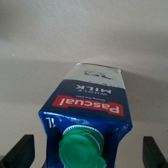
Input: Depth estimate for the green cap seen at <84, 155>, please.
Output: The camera is 126 millimetres from the green cap seen at <84, 155>.
Input: From the camera's point of view, is point <167, 69> or point <95, 80> farther away?
Output: Looks like point <167, 69>.
Input: Give the depth of point <4, 5> relative to the camera.
Output: 305 millimetres or so.
Input: What's the camera's distance to point <136, 36>?
Output: 292 millimetres or so.
Input: Point <70, 154> is how far from the camera?
Output: The depth is 128 millimetres.
Input: Looking at this photo, what's the depth of point <160, 116>?
Output: Around 326 millimetres.
Input: Distance, point <94, 64> to the green cap seen at <84, 155>?
Output: It's about 206 millimetres.
Input: distance camera point <94, 64>
Output: I'd say 315 millimetres.
